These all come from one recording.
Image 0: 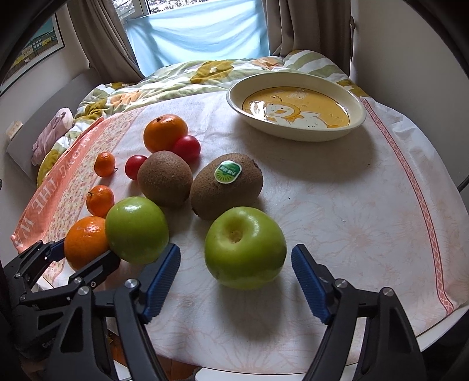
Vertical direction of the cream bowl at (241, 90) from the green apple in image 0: up
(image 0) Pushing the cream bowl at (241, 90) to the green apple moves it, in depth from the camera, closer
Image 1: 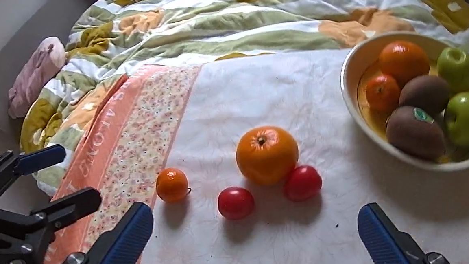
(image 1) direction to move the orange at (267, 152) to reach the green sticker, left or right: right
